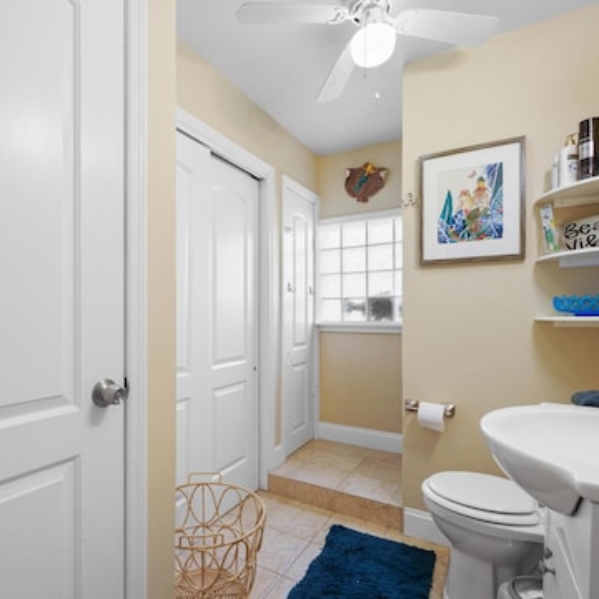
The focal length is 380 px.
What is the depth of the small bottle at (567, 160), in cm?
152.5
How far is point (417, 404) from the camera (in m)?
1.85
